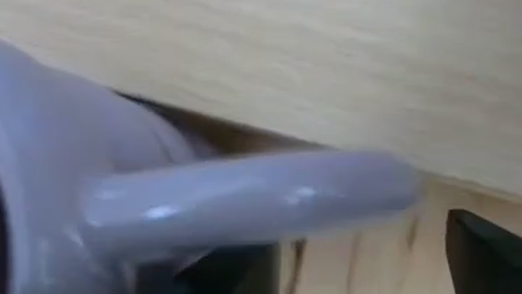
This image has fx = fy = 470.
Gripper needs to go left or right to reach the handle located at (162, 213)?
left

